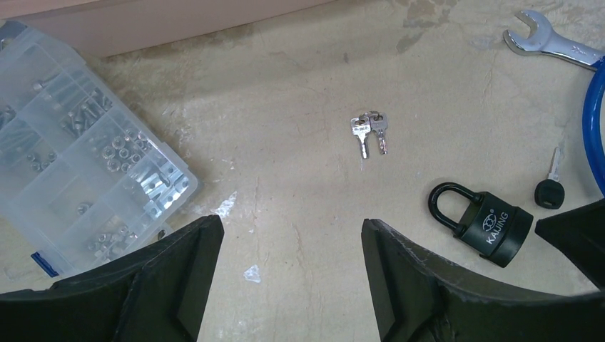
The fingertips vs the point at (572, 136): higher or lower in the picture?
lower
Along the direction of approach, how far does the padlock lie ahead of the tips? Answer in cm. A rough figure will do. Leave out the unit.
7
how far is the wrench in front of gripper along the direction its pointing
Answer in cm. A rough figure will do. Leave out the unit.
22
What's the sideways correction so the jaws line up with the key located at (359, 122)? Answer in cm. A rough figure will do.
right 6
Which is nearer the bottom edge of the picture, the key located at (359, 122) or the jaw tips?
the jaw tips
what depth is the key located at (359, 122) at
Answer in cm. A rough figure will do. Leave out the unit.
30
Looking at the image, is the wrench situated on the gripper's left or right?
right
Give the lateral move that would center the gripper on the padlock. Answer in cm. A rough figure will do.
right 18
